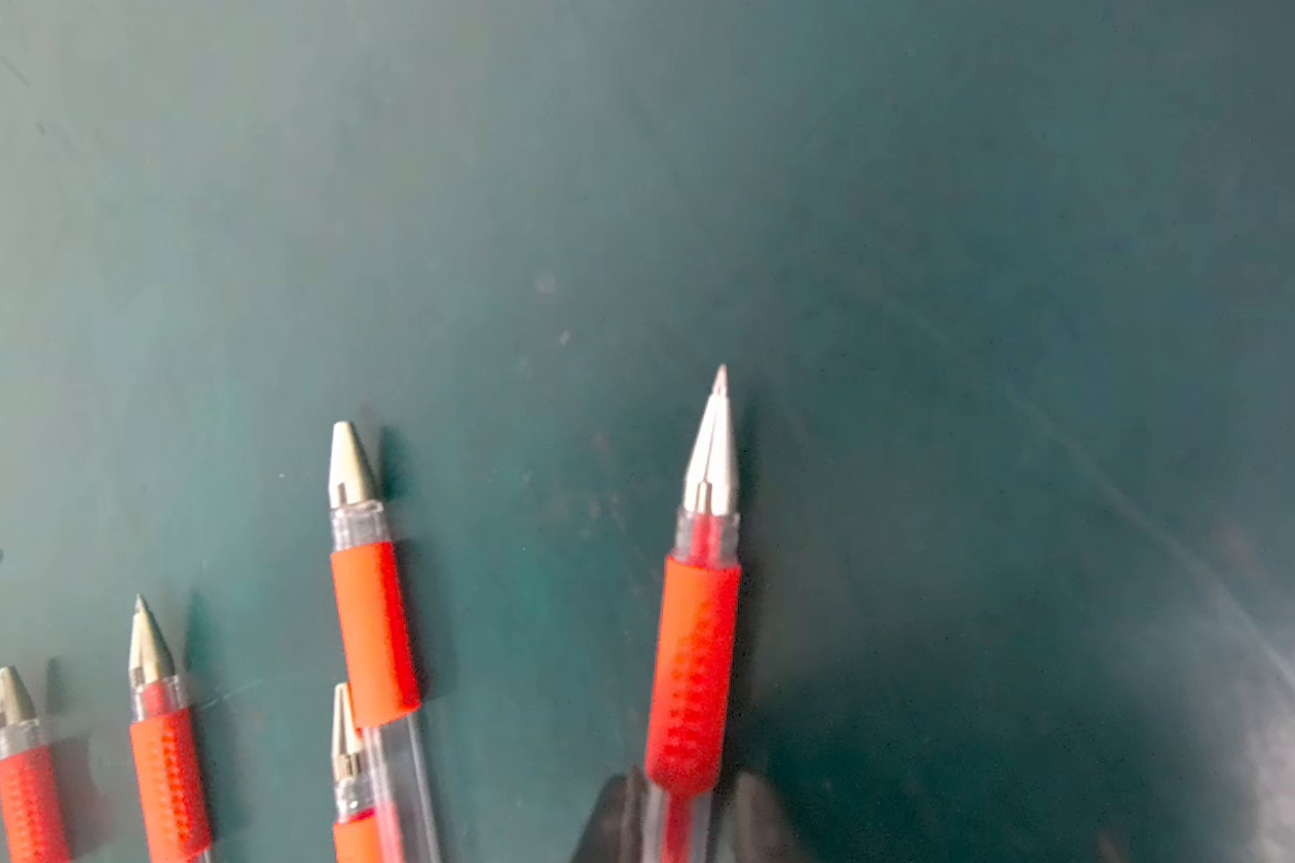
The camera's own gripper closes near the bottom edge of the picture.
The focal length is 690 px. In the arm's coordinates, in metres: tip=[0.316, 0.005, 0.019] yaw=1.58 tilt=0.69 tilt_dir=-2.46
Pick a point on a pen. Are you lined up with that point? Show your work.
Pen: at (695, 668)
Spot straight below the gripper: (704, 796)
Offset right in the picture ≈ 0.003 m
Offset up in the picture ≈ 0.020 m
Picture right, in the arm's axes = (cos(yaw), sin(yaw)) = (cos(1.58), sin(1.58)) = (-0.009, 1.000)
Picture up, in the arm's axes = (-sin(yaw), cos(yaw)) = (-1.000, -0.009)
Move = offset right × picture right + offset up × picture up = 0.003 × (-0.009, 1.000) + 0.020 × (-1.000, -0.009) = (-0.020, 0.003) m
Target = tip + move = (0.316, 0.005) + (-0.020, 0.003) = (0.296, 0.008) m
Distance to move = √((-0.020)² + 0.003²) = 0.02022 m
Lined up (within 0.02 m)? 0.02022 ≥ 0.02, so no
